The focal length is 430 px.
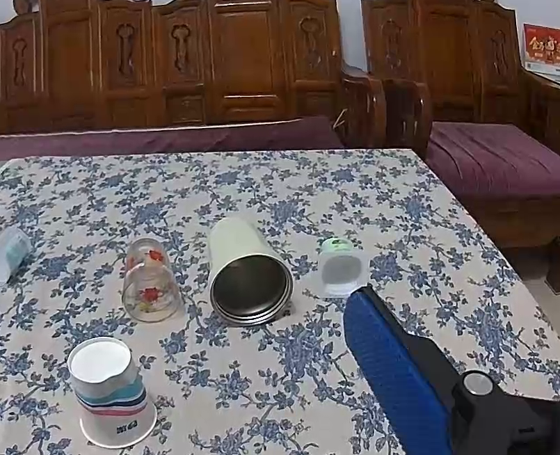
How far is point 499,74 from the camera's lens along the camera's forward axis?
1.53 metres

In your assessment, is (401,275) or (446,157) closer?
(401,275)

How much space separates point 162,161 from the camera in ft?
3.01

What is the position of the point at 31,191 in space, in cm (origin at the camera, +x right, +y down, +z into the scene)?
(-50.3, -6.5, 76.7)

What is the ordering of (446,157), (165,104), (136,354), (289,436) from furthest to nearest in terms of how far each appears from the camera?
1. (165,104)
2. (446,157)
3. (136,354)
4. (289,436)

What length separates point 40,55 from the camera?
1454 mm

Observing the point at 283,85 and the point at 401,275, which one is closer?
the point at 401,275

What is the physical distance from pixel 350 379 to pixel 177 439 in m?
0.18

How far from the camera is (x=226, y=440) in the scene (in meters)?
0.35

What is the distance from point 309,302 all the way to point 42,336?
0.32 meters

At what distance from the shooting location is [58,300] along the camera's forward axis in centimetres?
49.3

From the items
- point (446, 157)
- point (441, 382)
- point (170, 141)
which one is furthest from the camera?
point (170, 141)

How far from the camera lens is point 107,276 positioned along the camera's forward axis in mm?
545

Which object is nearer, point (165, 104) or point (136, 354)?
point (136, 354)

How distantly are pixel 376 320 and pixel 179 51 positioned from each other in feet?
5.22

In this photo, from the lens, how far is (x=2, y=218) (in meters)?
0.66

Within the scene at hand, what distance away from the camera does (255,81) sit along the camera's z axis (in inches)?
60.21

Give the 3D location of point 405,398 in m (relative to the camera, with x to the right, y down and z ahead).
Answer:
(0.031, 0.039, 0.091)

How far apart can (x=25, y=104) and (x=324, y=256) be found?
5.185ft

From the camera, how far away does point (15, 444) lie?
30.2 cm

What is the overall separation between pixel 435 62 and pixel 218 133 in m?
0.91

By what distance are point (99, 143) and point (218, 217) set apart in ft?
2.98

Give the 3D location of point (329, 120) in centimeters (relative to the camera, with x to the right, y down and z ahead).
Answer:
(19.1, -38.4, 154.2)
